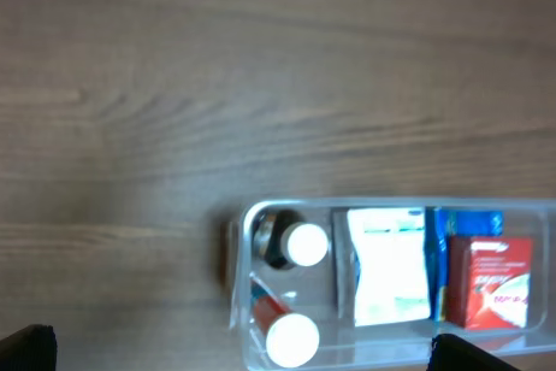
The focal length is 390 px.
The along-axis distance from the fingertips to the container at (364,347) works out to 176 millimeters.
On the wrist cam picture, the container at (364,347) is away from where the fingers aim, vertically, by 180 millimeters down.
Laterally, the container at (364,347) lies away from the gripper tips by 105 millimeters to the right.
